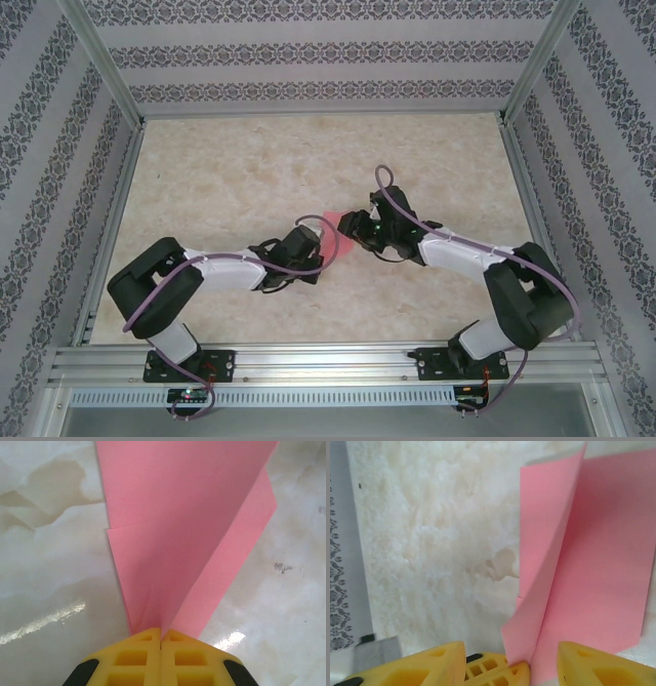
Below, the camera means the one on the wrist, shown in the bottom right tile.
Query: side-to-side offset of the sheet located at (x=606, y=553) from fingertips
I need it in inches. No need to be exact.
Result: 2 inches right
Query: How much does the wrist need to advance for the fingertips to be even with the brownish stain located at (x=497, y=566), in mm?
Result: Roughly 122 millimeters
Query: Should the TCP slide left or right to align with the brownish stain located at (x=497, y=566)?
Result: Left
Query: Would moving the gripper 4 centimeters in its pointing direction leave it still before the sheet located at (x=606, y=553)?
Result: Yes
